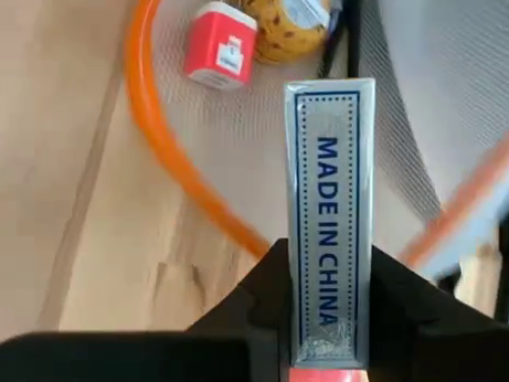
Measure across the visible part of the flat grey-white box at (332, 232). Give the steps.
Physical span ≈ 1.8 cm
Opposite edges: (288, 232), (372, 232)
Apparent span = 372 − 288 = 84 px
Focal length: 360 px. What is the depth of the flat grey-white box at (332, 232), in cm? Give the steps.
Depth = focal length × physical span / apparent span = 360 × 1.8 / 84 = 7.7 cm
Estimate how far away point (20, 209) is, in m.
0.171
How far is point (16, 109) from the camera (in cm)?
16.8
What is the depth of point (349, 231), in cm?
7.8
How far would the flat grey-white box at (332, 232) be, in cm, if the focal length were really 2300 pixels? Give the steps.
Depth = focal length × physical span / apparent span = 2300 × 1.8 / 84 = 49.3 cm
